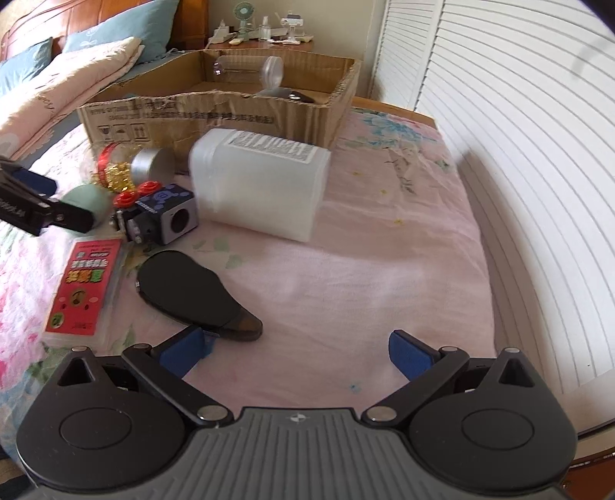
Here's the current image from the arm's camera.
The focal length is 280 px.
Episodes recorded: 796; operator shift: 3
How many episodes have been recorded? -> 796 episodes have been recorded.
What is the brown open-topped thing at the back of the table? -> A cardboard box
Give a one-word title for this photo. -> Tabletop
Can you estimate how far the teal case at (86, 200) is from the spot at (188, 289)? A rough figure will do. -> approximately 129 mm
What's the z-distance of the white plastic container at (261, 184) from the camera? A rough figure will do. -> approximately 161 mm
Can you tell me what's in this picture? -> A black gripper reaches over a table with a pale pink patterned surface that holds an open cardboard box and several small items, with a bed behind it and a white slatted panel on the right.
